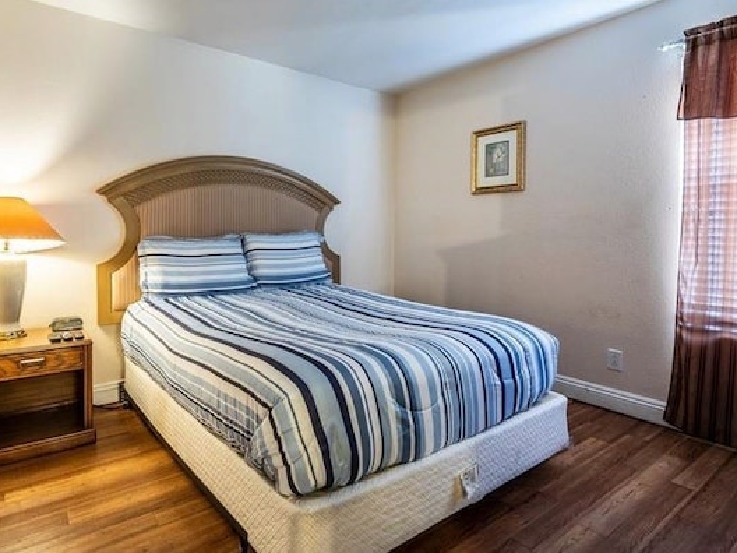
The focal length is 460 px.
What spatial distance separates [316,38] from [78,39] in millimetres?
1372

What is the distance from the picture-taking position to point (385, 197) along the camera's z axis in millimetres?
4128

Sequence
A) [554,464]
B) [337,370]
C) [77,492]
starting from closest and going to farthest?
[337,370] → [77,492] → [554,464]

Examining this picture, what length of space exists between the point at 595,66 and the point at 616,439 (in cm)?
211

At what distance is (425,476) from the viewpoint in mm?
1521

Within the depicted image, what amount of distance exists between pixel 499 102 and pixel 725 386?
2.16 metres

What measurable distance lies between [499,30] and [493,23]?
11 cm

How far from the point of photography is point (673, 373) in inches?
100

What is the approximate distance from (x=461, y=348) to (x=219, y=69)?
2.53 meters

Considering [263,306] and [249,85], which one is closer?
[263,306]

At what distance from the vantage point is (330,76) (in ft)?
11.7

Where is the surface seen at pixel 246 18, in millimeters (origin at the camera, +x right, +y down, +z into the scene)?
(-709, -1487, 2607)

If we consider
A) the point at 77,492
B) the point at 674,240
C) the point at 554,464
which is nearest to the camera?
the point at 77,492

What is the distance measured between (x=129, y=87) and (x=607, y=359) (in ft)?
10.8

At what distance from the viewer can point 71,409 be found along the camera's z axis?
242cm

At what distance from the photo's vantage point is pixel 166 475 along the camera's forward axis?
192 cm

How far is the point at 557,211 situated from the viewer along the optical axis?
3017 millimetres

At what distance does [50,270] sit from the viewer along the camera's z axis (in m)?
2.47

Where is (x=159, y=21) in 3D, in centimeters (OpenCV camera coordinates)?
(-122, -149, 261)

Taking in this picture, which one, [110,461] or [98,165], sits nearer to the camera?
[110,461]

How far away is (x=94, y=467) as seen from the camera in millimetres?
1957

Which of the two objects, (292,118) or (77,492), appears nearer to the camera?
(77,492)

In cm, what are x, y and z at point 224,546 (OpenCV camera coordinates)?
(-48, 90, 150)
